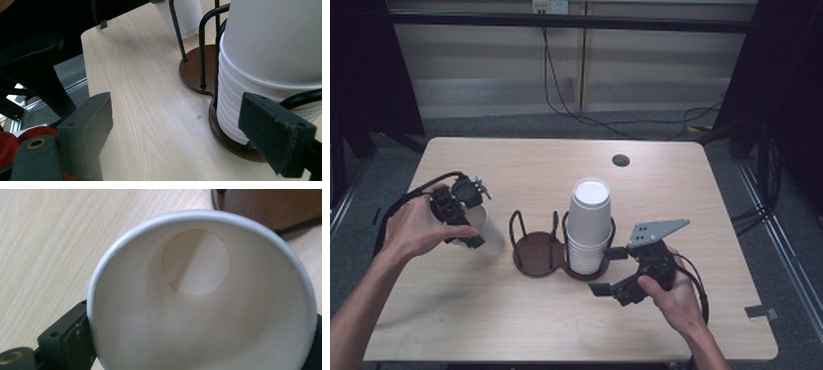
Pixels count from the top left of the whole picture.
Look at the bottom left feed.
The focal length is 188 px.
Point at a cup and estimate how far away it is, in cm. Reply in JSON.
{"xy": [199, 318], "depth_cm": 12.9}
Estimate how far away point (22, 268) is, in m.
0.21
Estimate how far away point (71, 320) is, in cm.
6.8
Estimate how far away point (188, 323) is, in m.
0.13
